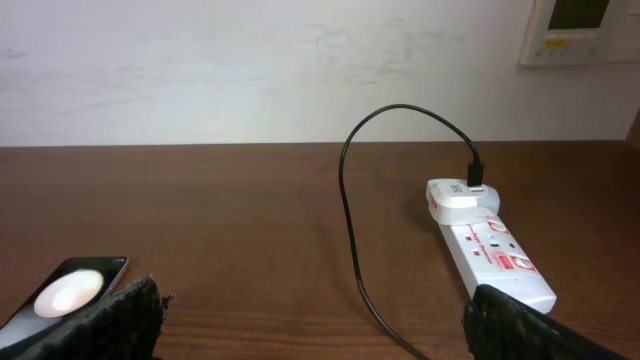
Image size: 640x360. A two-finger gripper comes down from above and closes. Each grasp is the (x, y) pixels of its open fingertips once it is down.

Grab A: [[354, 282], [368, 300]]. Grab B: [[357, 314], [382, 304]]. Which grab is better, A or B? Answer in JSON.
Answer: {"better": "B", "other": "too_narrow"}

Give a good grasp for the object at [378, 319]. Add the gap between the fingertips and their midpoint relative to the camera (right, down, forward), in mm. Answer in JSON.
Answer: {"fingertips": [[347, 296], [375, 290]], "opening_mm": 28, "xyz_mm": [42, 109, 306]}

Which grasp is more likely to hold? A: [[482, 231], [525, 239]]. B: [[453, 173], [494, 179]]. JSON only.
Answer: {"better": "B", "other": "finger_hits_object"}

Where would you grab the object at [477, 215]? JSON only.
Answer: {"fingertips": [[459, 176], [488, 176]]}

